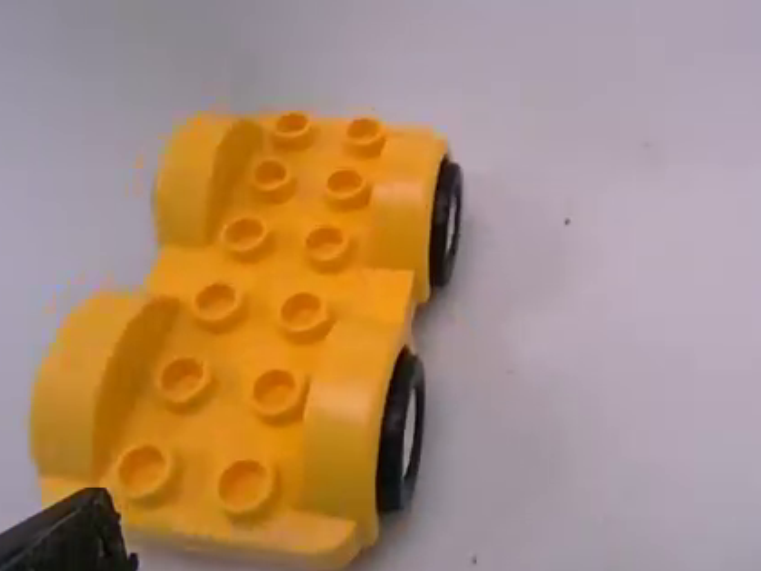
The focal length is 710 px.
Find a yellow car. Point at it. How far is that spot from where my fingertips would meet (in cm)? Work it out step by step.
Where the fingertips would meet: at (469, 524), depth ≈ 9.5 cm
Yellow car: at (258, 336), depth ≈ 12.6 cm
Forward = object depth - fingertip depth = 12.6 - 9.5 = 3.1 cm
Right of the fingertips ≈ -3.7 cm
Down from the fingertips ≈ -2.2 cm
Distance = √(forward² + right² + down²) = √(3.1² + (-3.7)² + (-2.2)²) = 5.3 cm
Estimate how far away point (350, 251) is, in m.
0.137
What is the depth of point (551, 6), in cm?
22.7
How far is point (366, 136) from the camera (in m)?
0.158
